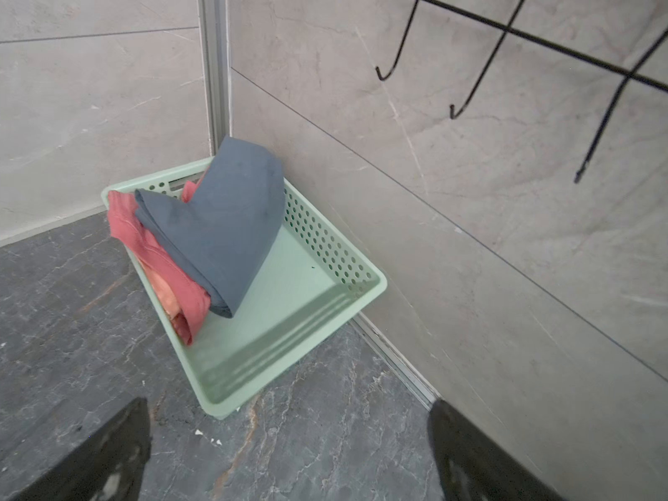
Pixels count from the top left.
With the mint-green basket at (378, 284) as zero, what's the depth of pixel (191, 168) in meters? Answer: 0.056
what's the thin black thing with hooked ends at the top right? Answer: It looks like a black wire rack with hooks.
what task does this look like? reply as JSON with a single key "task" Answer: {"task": "handling folded clothes in a basket"}
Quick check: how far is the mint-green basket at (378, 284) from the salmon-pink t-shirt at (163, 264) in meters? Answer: 0.262
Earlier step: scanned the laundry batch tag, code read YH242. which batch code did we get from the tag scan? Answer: YH242
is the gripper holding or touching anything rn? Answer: No, the gripper is open and not holding or touching anything.
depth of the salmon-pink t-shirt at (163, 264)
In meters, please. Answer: 0.300
